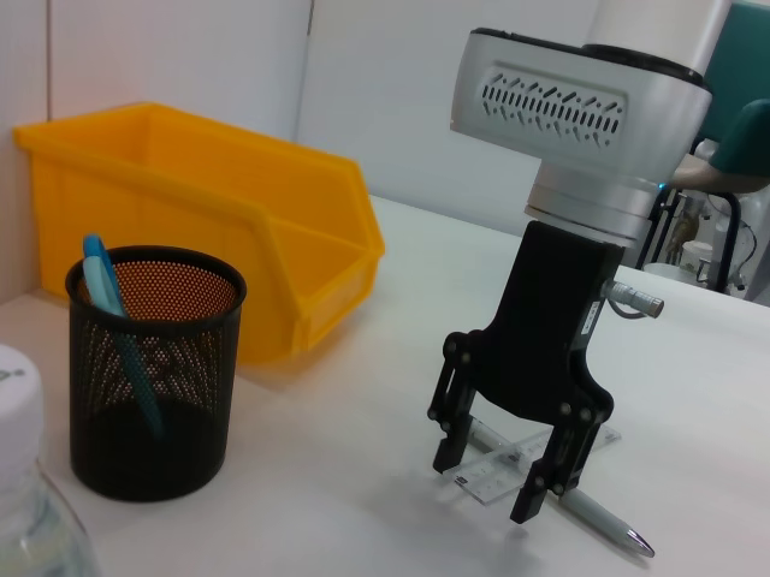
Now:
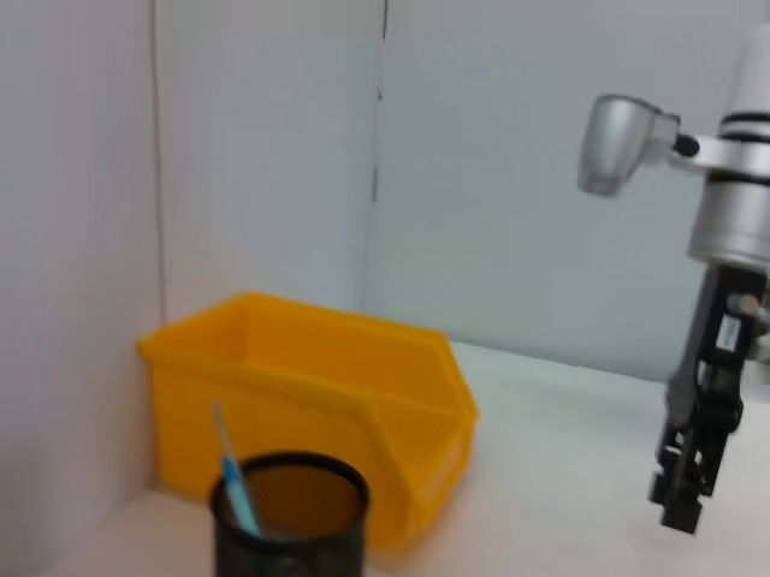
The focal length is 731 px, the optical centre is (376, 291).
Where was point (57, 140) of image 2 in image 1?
out of view
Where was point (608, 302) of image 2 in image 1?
[535, 167]
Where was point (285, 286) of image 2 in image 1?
[198, 108]
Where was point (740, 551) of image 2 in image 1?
[621, 398]
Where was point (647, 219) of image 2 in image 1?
hidden
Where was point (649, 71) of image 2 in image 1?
out of view
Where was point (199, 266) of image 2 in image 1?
[92, 59]
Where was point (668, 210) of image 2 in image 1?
hidden
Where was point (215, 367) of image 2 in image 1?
[98, 161]
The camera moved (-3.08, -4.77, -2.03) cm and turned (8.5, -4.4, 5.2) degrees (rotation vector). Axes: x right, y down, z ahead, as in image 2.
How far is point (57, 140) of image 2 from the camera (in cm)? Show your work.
Match in image 1: out of view, so can't triangulate
Depth ≈ 41.7 cm
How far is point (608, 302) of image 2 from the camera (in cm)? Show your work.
Match in image 1: (535, 167)
Lens distortion: small
Without the rotation = (535, 167) rotated by (-8.5, 4.4, -5.2) degrees = (585, 259)
Shift in y = 259 - 302 = -43 px
Pixels from centre = 259 - 291 = -32 px
Depth = (focal length × move down - pixels from centre × move ahead) / shift = (731 × (-4.77) - (-32) × (-2.03)) / (-43) = (-3486.87 - 64.96) / (-43) = -3551.83 / (-43) = 82.6 cm
